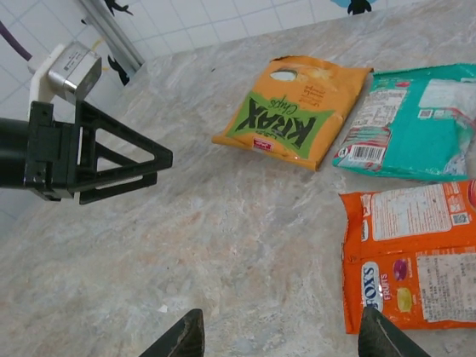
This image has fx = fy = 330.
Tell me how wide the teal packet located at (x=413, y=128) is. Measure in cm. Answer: About 11.9cm.
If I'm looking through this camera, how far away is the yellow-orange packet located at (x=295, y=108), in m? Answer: About 0.426m.
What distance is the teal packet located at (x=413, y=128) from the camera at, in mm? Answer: About 331mm.
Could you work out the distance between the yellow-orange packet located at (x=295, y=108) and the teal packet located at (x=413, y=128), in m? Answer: About 0.154m.
